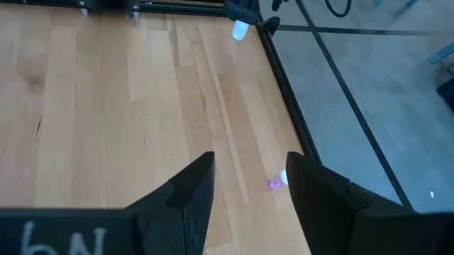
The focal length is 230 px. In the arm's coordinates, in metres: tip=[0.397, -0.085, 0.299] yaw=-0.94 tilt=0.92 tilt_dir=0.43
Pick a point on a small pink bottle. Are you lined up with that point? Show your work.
Small pink bottle: at (278, 181)
Spot straight below the gripper: (185, 230)
Gap right in the image ≈ 0.162 m
Gap up in the image ≈ 0.086 m
Image right, in the arm's axes = (cos(yaw), sin(yaw)) = (cos(-0.94), sin(-0.94)) = (0.590, -0.808)
Image up, in the arm's axes = (-sin(yaw), cos(yaw)) = (0.808, 0.590)
Move = gap right · image right + gap up · image up = 0.162 · (0.590, -0.808) + 0.086 · (0.808, 0.590) = (0.165, -0.080) m
Target = tip + move = (0.397, -0.085) + (0.165, -0.080) = (0.562, -0.165) m
Distance to move = √(0.165² + (-0.080)²) = 0.183 m
Lined up (within 0.02 m)? 0.183 ≥ 0.02, so no
